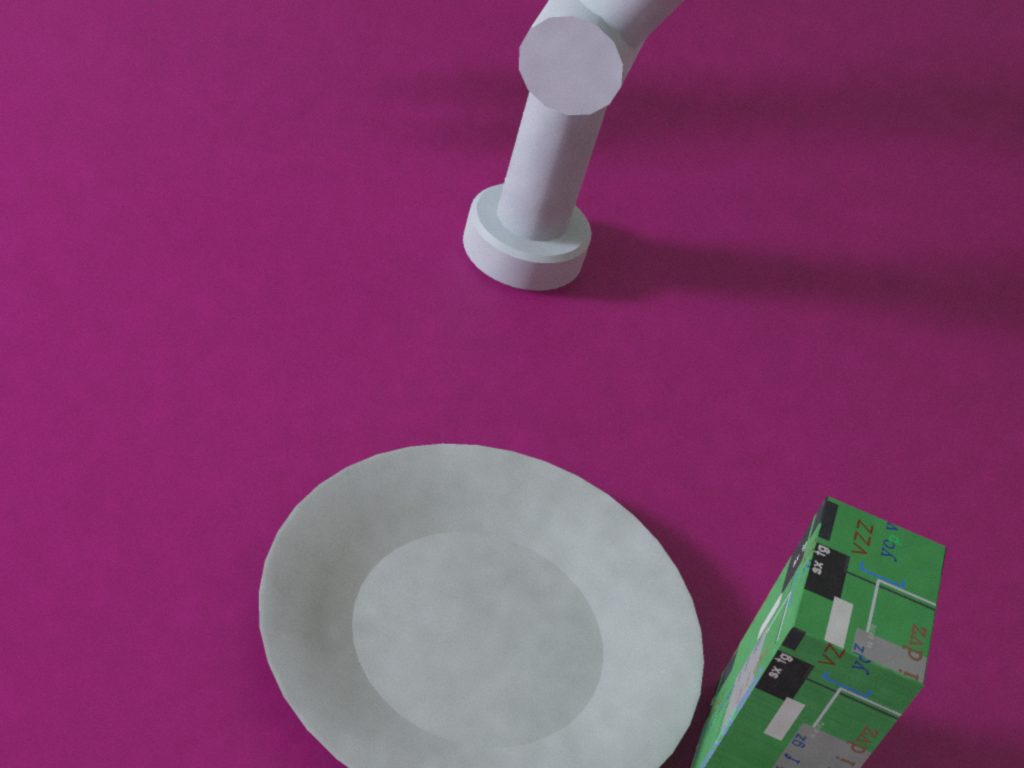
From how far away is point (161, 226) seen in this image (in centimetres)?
100.7

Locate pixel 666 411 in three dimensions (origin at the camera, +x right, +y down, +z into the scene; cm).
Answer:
(11.0, 2.0, 98.9)

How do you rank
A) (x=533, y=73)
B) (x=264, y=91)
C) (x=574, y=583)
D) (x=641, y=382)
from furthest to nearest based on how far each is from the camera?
(x=264, y=91) → (x=641, y=382) → (x=533, y=73) → (x=574, y=583)

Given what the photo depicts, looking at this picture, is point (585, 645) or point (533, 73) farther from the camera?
point (533, 73)

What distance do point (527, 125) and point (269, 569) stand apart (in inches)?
14.89

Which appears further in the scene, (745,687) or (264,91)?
(264,91)

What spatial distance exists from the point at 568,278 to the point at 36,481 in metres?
0.420

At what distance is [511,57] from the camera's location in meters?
1.278

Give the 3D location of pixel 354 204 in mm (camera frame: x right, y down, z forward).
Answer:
(-121, -138, 1075)

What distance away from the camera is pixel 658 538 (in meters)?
0.903

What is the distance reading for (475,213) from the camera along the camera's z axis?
1.045m

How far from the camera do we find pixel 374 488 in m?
0.855

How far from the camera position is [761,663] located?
688mm

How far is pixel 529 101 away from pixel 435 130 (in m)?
0.208

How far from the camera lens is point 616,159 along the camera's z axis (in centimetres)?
119.9

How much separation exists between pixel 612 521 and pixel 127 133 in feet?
1.628

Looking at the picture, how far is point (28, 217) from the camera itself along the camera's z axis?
3.222ft
